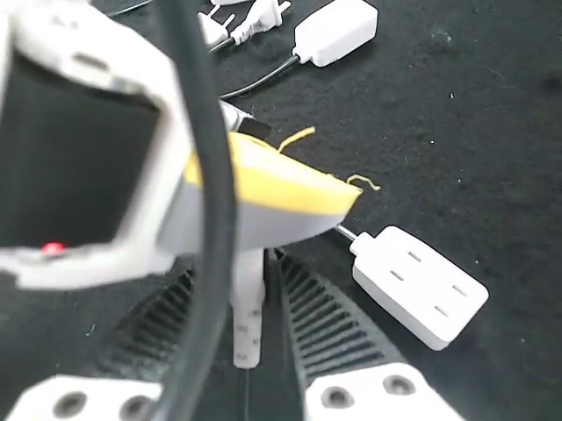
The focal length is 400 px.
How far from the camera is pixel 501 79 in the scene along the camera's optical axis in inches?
9.71

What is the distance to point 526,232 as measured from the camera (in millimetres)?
194

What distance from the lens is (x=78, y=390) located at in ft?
0.240

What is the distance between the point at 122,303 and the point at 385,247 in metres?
0.124

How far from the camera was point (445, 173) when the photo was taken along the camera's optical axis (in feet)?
0.702

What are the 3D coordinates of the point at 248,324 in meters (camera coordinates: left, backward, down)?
(0.008, -0.121, 0.037)

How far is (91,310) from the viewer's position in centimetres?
18.6

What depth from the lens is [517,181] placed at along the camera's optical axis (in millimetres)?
209

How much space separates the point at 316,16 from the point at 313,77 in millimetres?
39

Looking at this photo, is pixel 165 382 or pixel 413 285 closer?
pixel 165 382

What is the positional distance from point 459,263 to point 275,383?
3.96 inches

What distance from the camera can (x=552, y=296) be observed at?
178 mm

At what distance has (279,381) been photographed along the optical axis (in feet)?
0.542

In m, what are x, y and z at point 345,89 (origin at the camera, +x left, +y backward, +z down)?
(-0.043, -0.248, -0.071)

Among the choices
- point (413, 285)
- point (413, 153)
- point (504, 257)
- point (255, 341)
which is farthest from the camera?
point (413, 153)

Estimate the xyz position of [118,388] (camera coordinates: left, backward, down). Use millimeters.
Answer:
(29, -73, 34)

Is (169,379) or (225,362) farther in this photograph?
(225,362)

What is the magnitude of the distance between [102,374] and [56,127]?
0.048m

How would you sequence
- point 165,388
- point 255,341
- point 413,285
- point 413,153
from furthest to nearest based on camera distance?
point 413,153 > point 413,285 > point 255,341 > point 165,388

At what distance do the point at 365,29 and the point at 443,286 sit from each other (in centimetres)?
17.5

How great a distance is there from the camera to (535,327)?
17.1 cm

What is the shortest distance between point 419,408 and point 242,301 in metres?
0.060

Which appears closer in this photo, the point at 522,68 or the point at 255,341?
the point at 255,341
